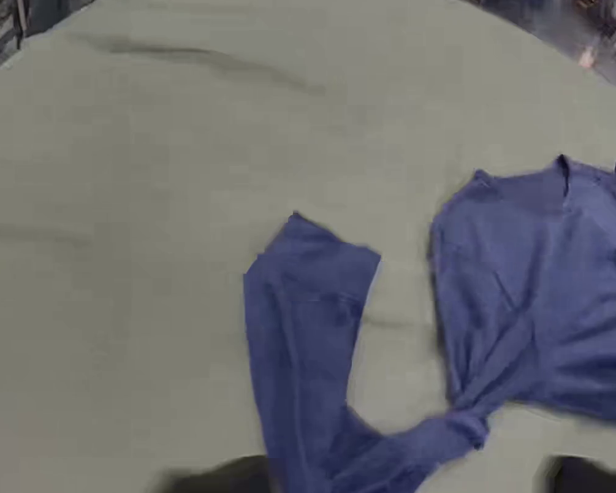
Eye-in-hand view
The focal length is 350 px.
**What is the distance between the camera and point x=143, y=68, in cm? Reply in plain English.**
The depth of point x=143, y=68 is 44.2 centimetres.

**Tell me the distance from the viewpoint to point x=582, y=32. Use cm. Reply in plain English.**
Looking through the camera, point x=582, y=32 is about 427.1 centimetres away.

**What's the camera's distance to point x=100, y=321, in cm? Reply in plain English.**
In this image, the depth of point x=100, y=321 is roughly 24.4 centimetres.

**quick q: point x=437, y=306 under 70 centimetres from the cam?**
yes

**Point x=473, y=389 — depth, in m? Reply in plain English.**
From where the picture was taken, point x=473, y=389 is about 0.222 metres away.

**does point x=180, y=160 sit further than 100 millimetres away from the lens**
yes

